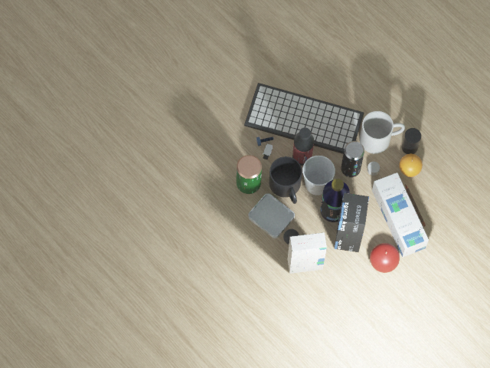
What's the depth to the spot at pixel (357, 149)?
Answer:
It's 4.04 m away.
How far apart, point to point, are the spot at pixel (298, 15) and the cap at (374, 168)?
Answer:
My estimate is 0.51 m.
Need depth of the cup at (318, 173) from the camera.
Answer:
Looks like 4.14 m.
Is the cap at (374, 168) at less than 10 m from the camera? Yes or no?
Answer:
yes
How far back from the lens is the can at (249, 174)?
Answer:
Roughly 4.02 m from the viewpoint.
